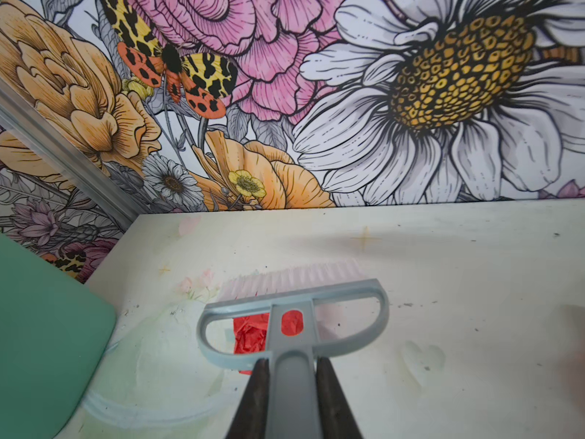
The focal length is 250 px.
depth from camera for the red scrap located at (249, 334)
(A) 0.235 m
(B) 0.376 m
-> A
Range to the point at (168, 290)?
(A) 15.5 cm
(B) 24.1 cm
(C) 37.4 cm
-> C
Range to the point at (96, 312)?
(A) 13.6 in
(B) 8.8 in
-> A
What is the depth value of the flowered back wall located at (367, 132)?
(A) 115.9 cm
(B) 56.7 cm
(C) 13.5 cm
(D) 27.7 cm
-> D
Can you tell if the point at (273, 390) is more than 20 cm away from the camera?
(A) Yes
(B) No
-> B
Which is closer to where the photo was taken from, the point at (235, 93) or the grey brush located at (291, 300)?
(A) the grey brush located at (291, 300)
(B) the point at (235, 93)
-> A
